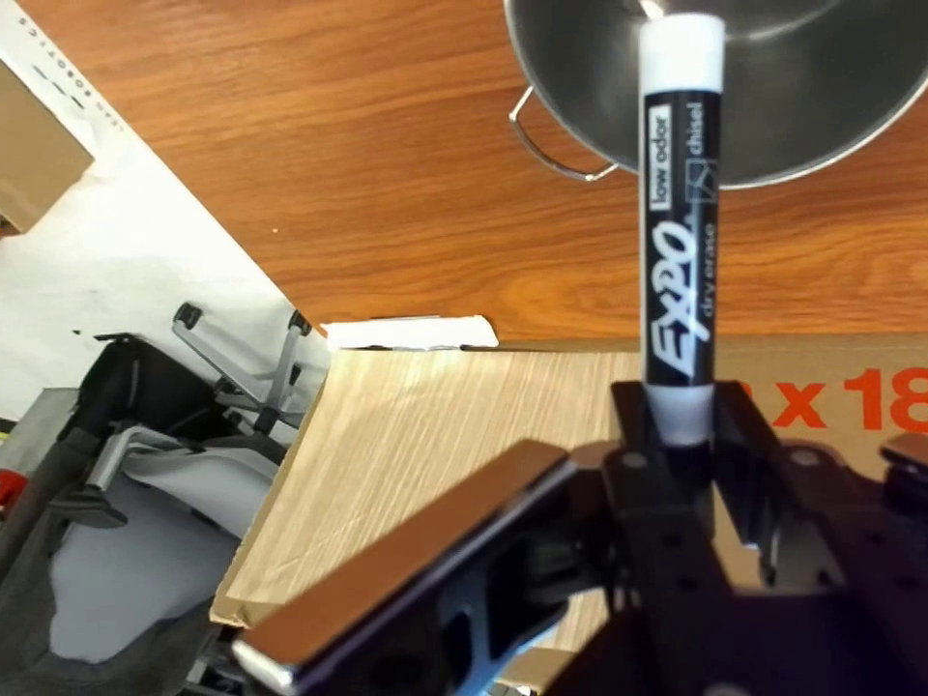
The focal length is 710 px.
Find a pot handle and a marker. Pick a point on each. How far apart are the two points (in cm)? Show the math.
Pot handle: pixel (565, 170), depth ≈ 27.5 cm
Marker: pixel (681, 37), depth ≈ 14.1 cm
Difference across the image ≈ 2.4 cm
Depth difference = 27.5 - 14.1 = 13.4 cm
Total distance = √(difference across the image² + depth difference²) = √(2.4² + 13.4²) = 13.6 cm
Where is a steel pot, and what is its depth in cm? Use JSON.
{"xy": [836, 61], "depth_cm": 19.1}
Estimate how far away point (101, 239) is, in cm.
178.7
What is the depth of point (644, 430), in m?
0.14
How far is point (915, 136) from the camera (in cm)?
23.7
